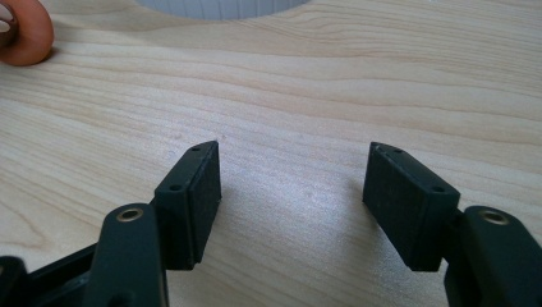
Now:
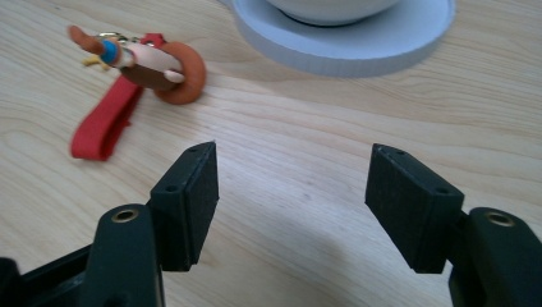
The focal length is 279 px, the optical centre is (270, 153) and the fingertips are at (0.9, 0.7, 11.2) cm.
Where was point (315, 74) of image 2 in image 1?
[196, 19]
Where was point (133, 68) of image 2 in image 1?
out of view
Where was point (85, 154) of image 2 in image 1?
out of view
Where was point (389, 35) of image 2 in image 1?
out of view
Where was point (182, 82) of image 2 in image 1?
[14, 34]
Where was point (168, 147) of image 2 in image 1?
[4, 116]
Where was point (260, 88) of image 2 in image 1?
[129, 40]
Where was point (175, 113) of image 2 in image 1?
[20, 76]
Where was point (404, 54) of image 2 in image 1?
out of view
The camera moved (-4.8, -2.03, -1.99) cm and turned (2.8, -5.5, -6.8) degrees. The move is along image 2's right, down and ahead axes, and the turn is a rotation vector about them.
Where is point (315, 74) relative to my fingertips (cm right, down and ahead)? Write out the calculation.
In image 1: (196, 19)
Lens distortion: small
With the camera's turn undone = (196, 19) rotated by (-2.8, 5.5, 6.8) degrees = (240, 32)
Disparity in x = 240 − 315 = -75 px
Pixels from centre = 240 − 270 = -30 px
Depth = (focal length × move right − pixels from centre × move ahead) / disparity = (279 × (-4.8) − (-30) × (-1.99)) / (-75) = (-1339.2 − 59.7) / (-75) = -1398.9 / (-75) = 18.7 cm
Right of the camera = (x − centre x) × depth / focal length = (315 − 270) × 18.7 / 279 = 3.0 cm
Down from the camera = (y − centre y) × depth / focal length = (74 − 153) × 18.7 / 279 = -5.3 cm
Offset = (right, down, depth) − fingertips = (3.0, -5.3, 18.7) − (0.9, 0.7, 11.2) = (2.1, -6.0, 7.5) cm
If I closed now, would that point be between the fingertips? no
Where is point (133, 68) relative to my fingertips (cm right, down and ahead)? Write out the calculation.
In image 1: out of view, so can't triangulate
Depth ≈ 13.7 cm
Right of the camera = (x − centre x) × depth / focal length = (133 − 270) × 13.7 / 279 = -6.7 cm
Down from the camera = (y − centre y) × depth / focal length = (68 − 153) × 13.7 / 279 = -4.2 cm
Offset = (right, down, depth) − fingertips = (-6.7, -4.2, 13.7) − (0.9, 0.7, 11.2) = (-7.6, -4.9, 2.5) cm
If I closed now, would that point be between the fingertips? no
